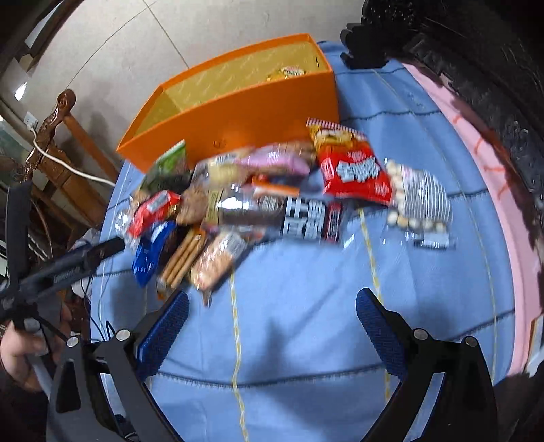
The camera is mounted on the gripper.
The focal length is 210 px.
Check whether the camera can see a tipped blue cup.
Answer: Nope
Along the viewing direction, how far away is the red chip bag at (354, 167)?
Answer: About 0.202 metres
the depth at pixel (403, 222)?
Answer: About 0.187 metres
